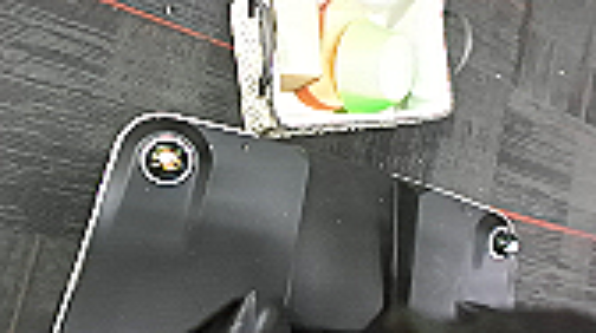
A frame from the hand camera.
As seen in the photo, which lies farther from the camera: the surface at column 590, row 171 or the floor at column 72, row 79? the surface at column 590, row 171
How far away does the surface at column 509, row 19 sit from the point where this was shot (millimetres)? The camera is 949 millimetres from the surface at column 509, row 19.
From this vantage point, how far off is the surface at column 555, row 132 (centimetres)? The camera is 103.9 centimetres from the surface at column 555, row 132.
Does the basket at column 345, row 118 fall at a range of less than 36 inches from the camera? yes
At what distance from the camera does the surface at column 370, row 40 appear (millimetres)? Somewhere near 614 millimetres.
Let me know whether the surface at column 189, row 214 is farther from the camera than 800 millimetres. no
